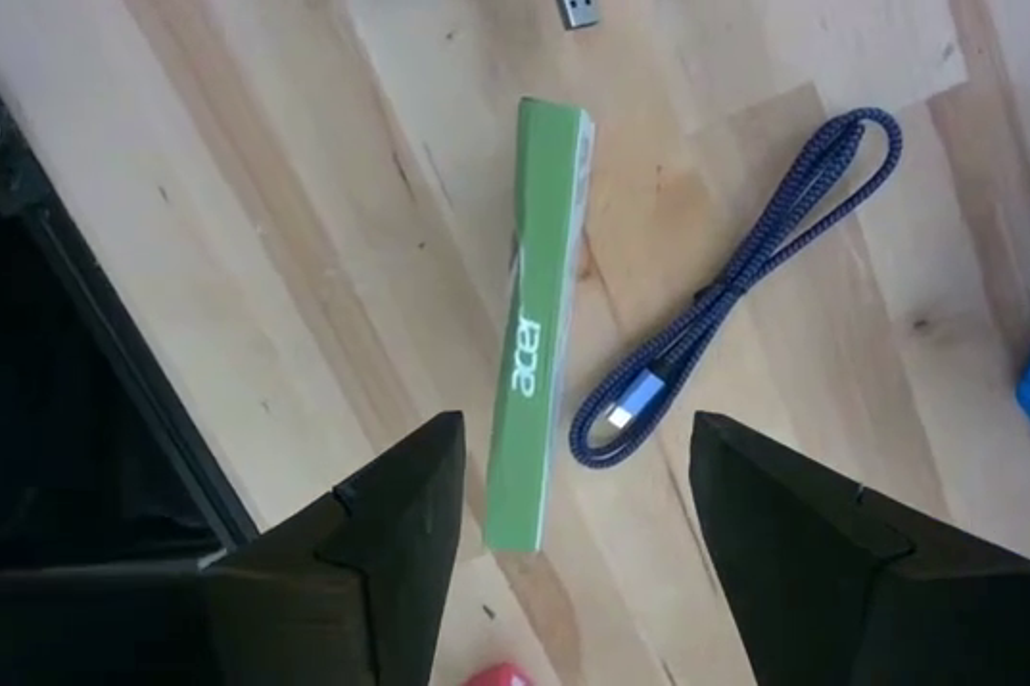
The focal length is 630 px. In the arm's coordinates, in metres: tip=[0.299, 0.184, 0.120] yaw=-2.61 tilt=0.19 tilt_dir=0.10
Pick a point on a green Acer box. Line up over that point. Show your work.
Green Acer box: pixel (541, 411)
Spot straight below the gripper: (616, 295)
Offset right in the image ~ -0.014 m
Offset up in the image ~ -0.012 m
Image right, in the arm's axes = (cos(yaw), sin(yaw)) = (cos(-2.61), sin(-2.61)) = (-0.862, -0.507)
Image up, in the arm's axes = (-sin(yaw), cos(yaw)) = (0.507, -0.862)
Move = offset right * image right + offset up * image up = -0.014 * (-0.862, -0.507) + (-0.012) * (0.507, -0.862) = (0.006, 0.017) m
Goal = tip + move = (0.299, 0.184) + (0.006, 0.017) = (0.305, 0.201) m
Distance to move = sqrt(0.006**2 + 0.017**2) = 0.018 m
Lined up before moving (within 0.02 m)? 0.018 < 0.02, so yes
